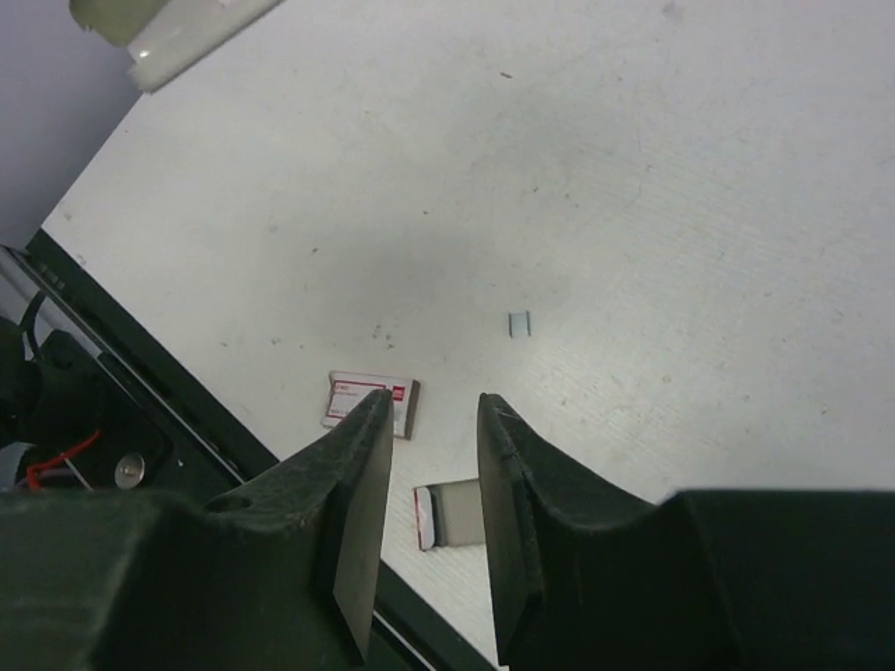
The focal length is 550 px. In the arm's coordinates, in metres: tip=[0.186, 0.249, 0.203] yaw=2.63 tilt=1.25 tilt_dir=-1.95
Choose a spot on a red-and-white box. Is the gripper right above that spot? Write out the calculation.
Red-and-white box: pixel (350, 387)
Spot straight below the gripper: (560, 477)
Error right in the picture ~ -0.139 m
Error up in the picture ~ 0.064 m
Picture right, in the arm's axes = (cos(yaw), sin(yaw)) = (cos(2.63), sin(2.63)) = (-0.872, 0.490)
Picture up, in the arm's axes = (-sin(yaw), cos(yaw)) = (-0.490, -0.872)
Move = error right * picture right + error up * picture up = -0.139 * (-0.872, 0.490) + 0.064 * (-0.490, -0.872) = (0.090, -0.124) m
New position = tip + move = (0.186, 0.249) + (0.090, -0.124) = (0.276, 0.125) m
Length of the move = sqrt(0.090**2 + (-0.124)**2) = 0.153 m
Lined up (within 0.02 m)? 0.153 >= 0.02, so no
